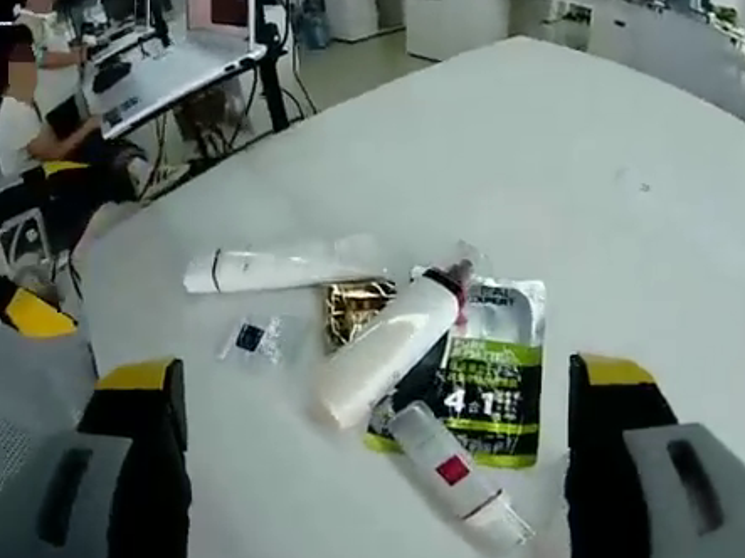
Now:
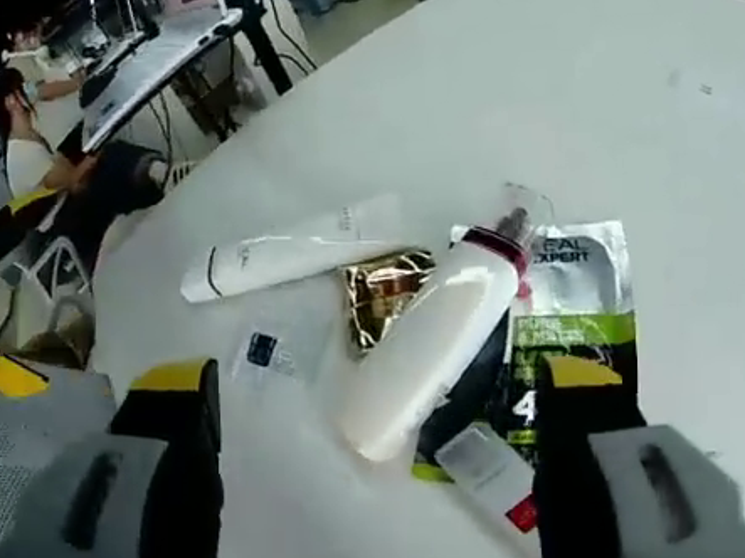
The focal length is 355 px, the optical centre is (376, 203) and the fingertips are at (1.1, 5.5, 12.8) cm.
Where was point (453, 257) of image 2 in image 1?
[411, 289]
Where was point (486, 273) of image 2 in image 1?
[435, 303]
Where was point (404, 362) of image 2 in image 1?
[370, 353]
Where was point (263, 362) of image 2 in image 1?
[250, 347]
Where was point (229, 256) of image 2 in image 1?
[232, 260]
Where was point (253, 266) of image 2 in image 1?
[252, 272]
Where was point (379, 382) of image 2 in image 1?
[347, 369]
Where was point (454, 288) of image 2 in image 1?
[410, 311]
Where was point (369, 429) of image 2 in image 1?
[339, 398]
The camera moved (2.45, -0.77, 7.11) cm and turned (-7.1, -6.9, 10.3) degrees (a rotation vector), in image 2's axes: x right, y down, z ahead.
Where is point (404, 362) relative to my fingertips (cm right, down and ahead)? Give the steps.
In image 1: (370, 353)
Lens distortion: small
Corrected for the turn = (370, 353) rotated by (7.1, 6.9, -10.3) degrees = (434, 300)
Shift in y = 300 - 362 = -62 px
Pixels from centre = 300 - 203 = 97 px
Depth = (focal length × move down - pixels from centre × move ahead) / shift = (355 × (-0.77) - 97 × 7.11) / (-62) = (-273.35 - 689.67) / (-62) = -963.02 / (-62) = 15.5 cm
Right of the camera ≈ 1.3 cm
Down from the camera ≈ 7.5 cm
From the fingertips = (right, down, depth) - fingertips = (1.3, 7.5, 15.5) - (1.1, 5.5, 12.8) = (0.2, 2.0, 2.7) cm
Is that point where the fingertips would close? no
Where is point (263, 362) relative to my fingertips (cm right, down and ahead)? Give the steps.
In image 1: (250, 347)
Lens distortion: significant, but it mostly cancels in the depth
Corrected for the turn = (250, 347) rotated by (7.1, 6.9, -10.3) degrees = (322, 310)
Shift in x = 322 - 263 = 59 px
Pixels from centre = 322 - 376 = -54 px
Depth = (focal length × move right - pixels from centre × move ahead) / shift = (355 × 2.45 - (-54) × 7.11) / 59 = (869.75 - (-383.94)) / 59 = 1253.69 / 59 = 21.2 cm
Right of the camera ≈ -7.6 cm
Down from the camera ≈ 10.6 cm
From the fingertips = (right, down, depth) - fingertips = (-7.6, 10.6, 21.2) - (1.1, 5.5, 12.8) = (-8.7, 5.1, 8.4) cm
Is that point where the fingertips would close? no
